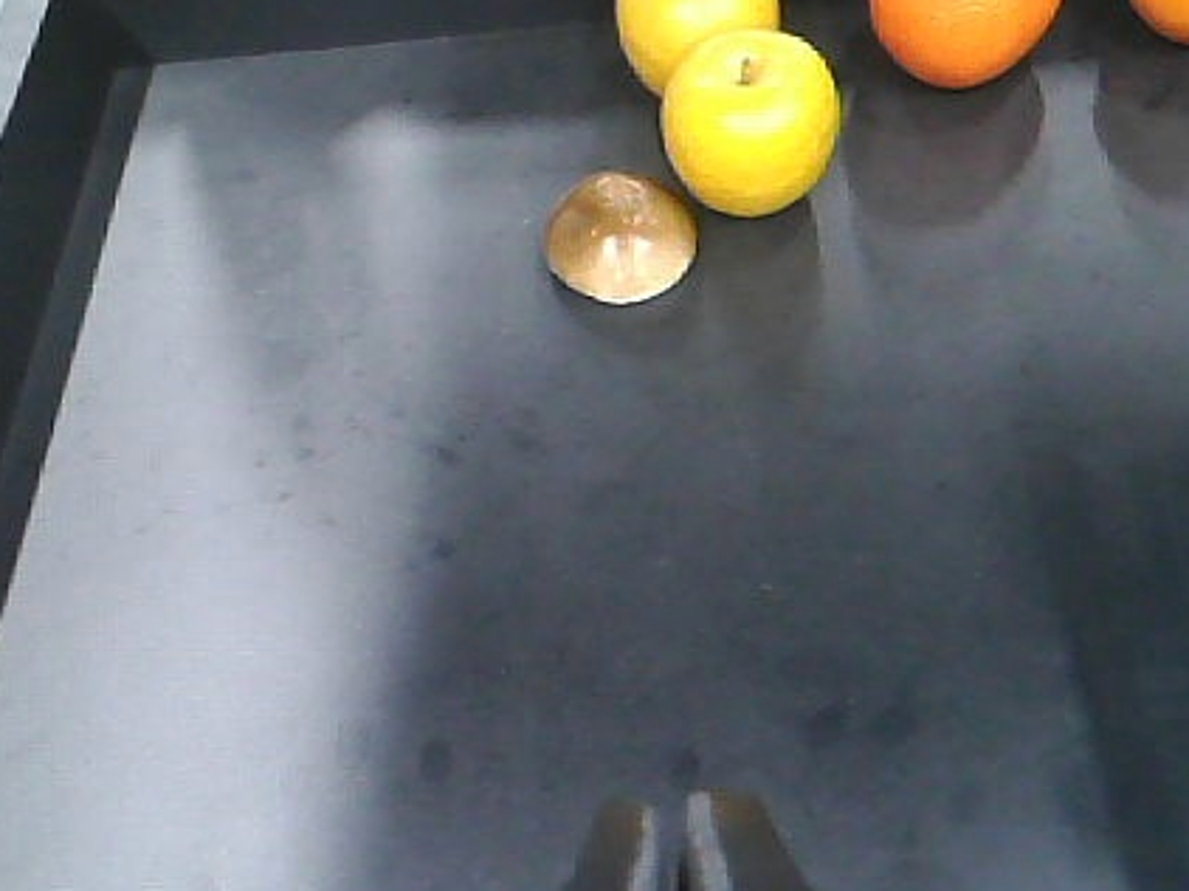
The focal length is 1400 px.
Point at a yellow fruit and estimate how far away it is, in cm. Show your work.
Location: (750, 111)
Opposite edges: (749, 32), (749, 215)
Apparent size = 215 − 32 = 183 px
True size ≈ 7.9 cm
Distance from the camera = focal length × true size / apparent size = 1400 × 7.9 / 183 = 60.4 cm
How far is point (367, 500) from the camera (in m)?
0.575
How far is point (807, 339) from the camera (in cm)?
60.8
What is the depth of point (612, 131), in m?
0.693
